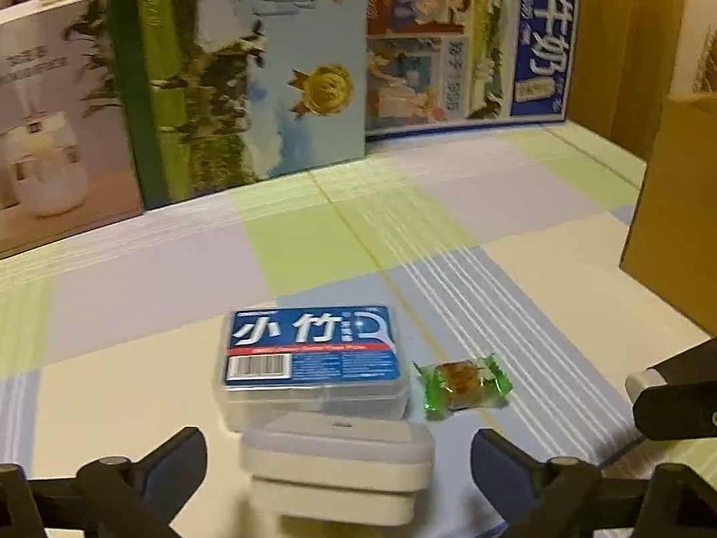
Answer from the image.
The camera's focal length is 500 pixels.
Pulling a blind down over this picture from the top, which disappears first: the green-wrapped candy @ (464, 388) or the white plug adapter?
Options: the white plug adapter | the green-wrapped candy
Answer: the green-wrapped candy
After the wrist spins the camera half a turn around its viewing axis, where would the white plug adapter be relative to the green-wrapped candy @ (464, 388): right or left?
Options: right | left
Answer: right
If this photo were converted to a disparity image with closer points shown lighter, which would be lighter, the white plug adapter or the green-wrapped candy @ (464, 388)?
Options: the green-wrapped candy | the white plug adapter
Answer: the white plug adapter
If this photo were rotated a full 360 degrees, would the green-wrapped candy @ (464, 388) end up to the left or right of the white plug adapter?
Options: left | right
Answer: right
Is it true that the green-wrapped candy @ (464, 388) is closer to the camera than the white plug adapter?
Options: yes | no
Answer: no
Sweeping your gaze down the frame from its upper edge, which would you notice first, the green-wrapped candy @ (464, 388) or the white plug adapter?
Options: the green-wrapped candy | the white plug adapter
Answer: the green-wrapped candy
